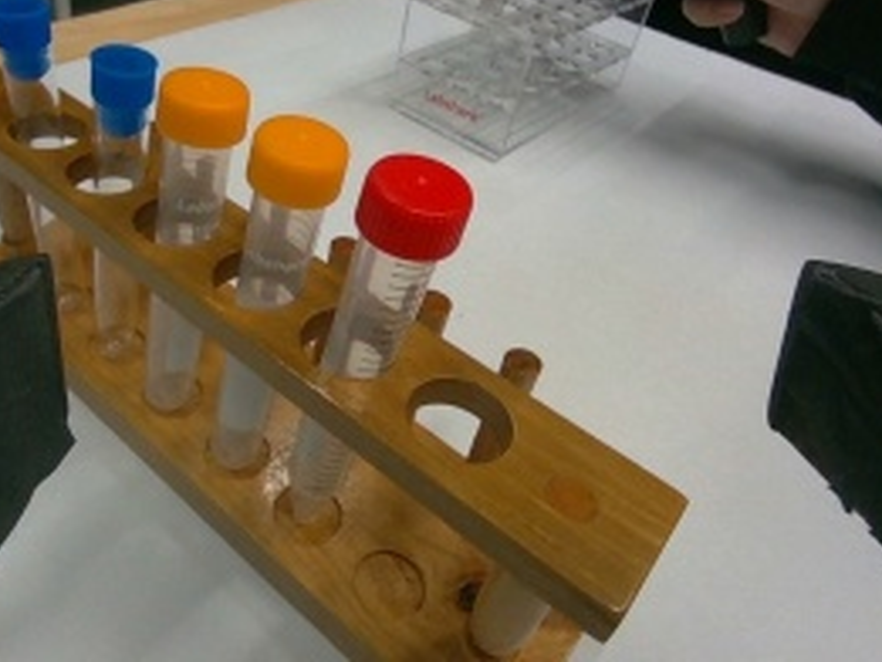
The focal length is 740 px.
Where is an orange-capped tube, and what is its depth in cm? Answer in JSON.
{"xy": [302, 146], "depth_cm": 15.4}
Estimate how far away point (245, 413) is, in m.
0.202
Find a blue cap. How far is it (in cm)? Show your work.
Pixel: (123, 62)
Endpoints: (125, 45), (125, 133)
Apparent size = 133 - 45 = 88 px
Physical size ≈ 2.2 cm
Distance = focal length · physical size / apparent size = 740 · 2.2 / 88 = 18.5 cm
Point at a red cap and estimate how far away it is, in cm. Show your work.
Pixel: (413, 200)
Endpoints: (362, 191), (464, 225)
Apparent size = √((464 - 362)² + (225 - 191)²) = 108 px
Physical size ≈ 2.0 cm
Distance = focal length · physical size / apparent size = 740 · 2.0 / 108 = 13.7 cm
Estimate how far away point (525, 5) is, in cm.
40.8
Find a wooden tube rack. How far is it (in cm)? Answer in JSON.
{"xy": [545, 508], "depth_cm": 13.9}
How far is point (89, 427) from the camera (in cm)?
24.0
